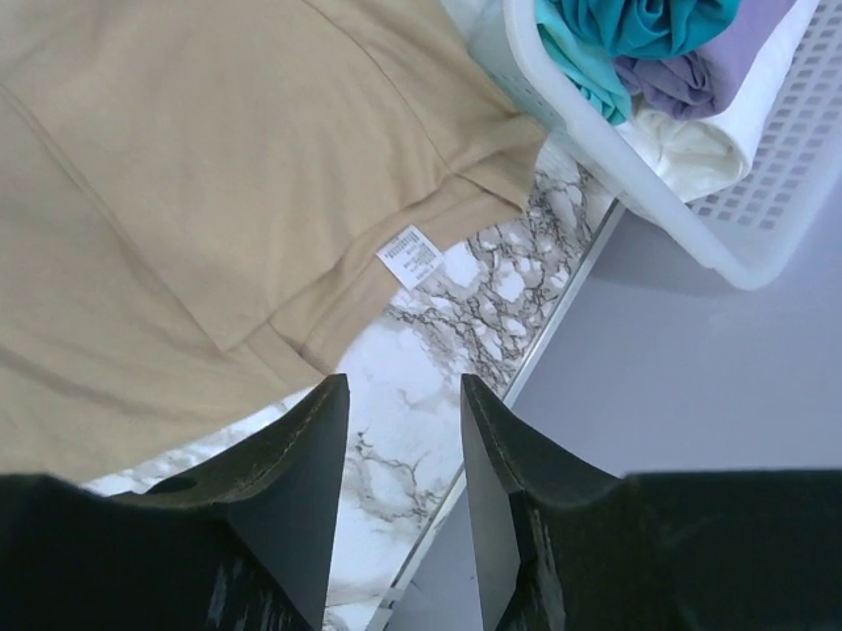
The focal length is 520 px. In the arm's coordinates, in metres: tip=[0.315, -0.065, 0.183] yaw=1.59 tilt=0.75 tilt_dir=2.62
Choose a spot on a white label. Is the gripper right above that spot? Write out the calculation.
White label: at (411, 255)
Where the gripper would land: (285, 289)
Gap right in the image ≈ 0.079 m
Gap up in the image ≈ 0.014 m
Image right, in the arm's axes = (cos(yaw), sin(yaw)) = (cos(1.59), sin(1.59)) = (-0.019, 1.000)
Image up, in the arm's axes = (-sin(yaw), cos(yaw)) = (-1.000, -0.019)
Move = gap right * image right + gap up * image up = 0.079 * (-0.019, 1.000) + 0.014 * (-1.000, -0.019) = (-0.016, 0.079) m
Target = tip + move = (0.315, -0.065) + (-0.016, 0.079) = (0.299, 0.014) m
Length of the move = sqrt((-0.016)^2 + 0.079^2) = 0.081 m
Lined up (within 0.02 m)? 0.081 >= 0.02, so no
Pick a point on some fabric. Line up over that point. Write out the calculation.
Fabric: at (586, 65)
Where the gripper would land: (285, 289)
Gap right in the image ≈ 0.154 m
Gap up in the image ≈ 0.119 m
Image right, in the arm's axes = (cos(yaw), sin(yaw)) = (cos(1.59), sin(1.59)) = (-0.019, 1.000)
Image up, in the arm's axes = (-sin(yaw), cos(yaw)) = (-1.000, -0.019)
Move = gap right * image right + gap up * image up = 0.154 * (-0.019, 1.000) + 0.119 * (-1.000, -0.019) = (-0.122, 0.152) m
Target = tip + move = (0.315, -0.065) + (-0.122, 0.152) = (0.193, 0.087) m
Length of the move = sqrt((-0.122)^2 + 0.152^2) = 0.195 m
Lined up already (within 0.02 m)? 0.195 >= 0.02, so no
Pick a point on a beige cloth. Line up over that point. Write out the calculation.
Beige cloth: at (215, 161)
Where the gripper would land: (285, 289)
Gap right in the image ≈ -0.032 m
Gap up in the image ≈ 0.072 m
Image right, in the arm's axes = (cos(yaw), sin(yaw)) = (cos(1.59), sin(1.59)) = (-0.019, 1.000)
Image up, in the arm's axes = (-sin(yaw), cos(yaw)) = (-1.000, -0.019)
Move = gap right * image right + gap up * image up = -0.032 * (-0.019, 1.000) + 0.072 * (-1.000, -0.019) = (-0.071, -0.033) m
Target = tip + move = (0.315, -0.065) + (-0.071, -0.033) = (0.244, -0.098) m
Length of the move = sqrt((-0.071)^2 + (-0.033)^2) = 0.078 m
Lined up already (within 0.02 m)? 0.078 >= 0.02, so no
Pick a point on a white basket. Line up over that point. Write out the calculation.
White basket: at (743, 230)
Where the gripper would land: (285, 289)
Gap right in the image ≈ 0.293 m
Gap up in the image ≈ 0.025 m
Image right, in the arm's axes = (cos(yaw), sin(yaw)) = (cos(1.59), sin(1.59)) = (-0.019, 1.000)
Image up, in the arm's axes = (-sin(yaw), cos(yaw)) = (-1.000, -0.019)
Move = gap right * image right + gap up * image up = 0.293 * (-0.019, 1.000) + 0.025 * (-1.000, -0.019) = (-0.031, 0.293) m
Target = tip + move = (0.315, -0.065) + (-0.031, 0.293) = (0.284, 0.228) m
Length of the move = sqrt((-0.031)^2 + 0.293^2) = 0.295 m
Lined up already (within 0.02 m)? 0.295 >= 0.02, so no
